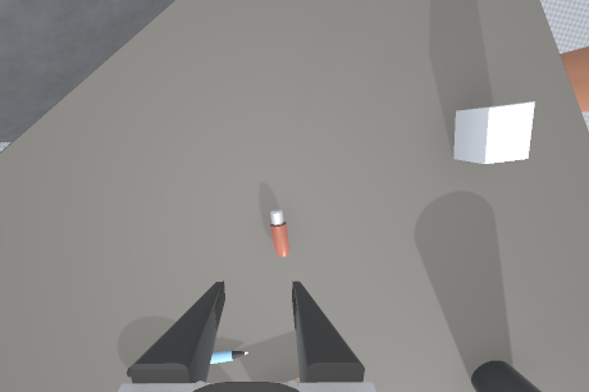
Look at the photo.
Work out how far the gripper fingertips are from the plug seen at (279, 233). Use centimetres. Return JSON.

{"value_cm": 8.3}

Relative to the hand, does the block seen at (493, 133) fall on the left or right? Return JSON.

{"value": "right"}

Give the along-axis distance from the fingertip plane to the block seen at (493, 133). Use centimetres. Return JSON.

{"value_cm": 5.8}

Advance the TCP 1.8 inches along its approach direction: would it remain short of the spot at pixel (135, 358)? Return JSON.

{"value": true}

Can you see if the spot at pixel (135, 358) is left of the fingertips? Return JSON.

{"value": true}

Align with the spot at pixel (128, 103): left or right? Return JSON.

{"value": "left"}

